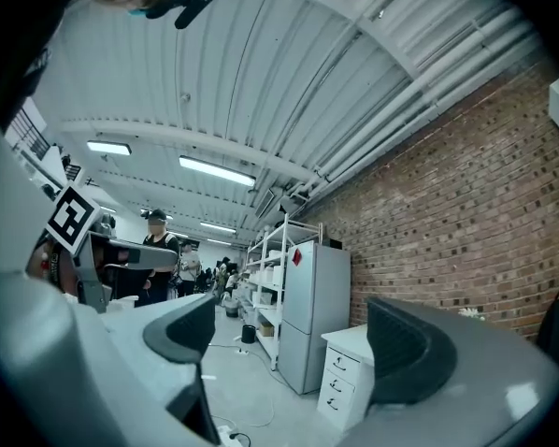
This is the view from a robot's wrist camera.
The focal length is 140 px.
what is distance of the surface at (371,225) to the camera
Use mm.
1398 mm
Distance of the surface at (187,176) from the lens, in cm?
284.9 cm
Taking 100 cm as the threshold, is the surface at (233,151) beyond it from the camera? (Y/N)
Y
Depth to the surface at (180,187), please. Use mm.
3274 mm
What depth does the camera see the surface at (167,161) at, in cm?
238.1 cm
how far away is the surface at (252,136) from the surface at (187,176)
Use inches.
77.2 in
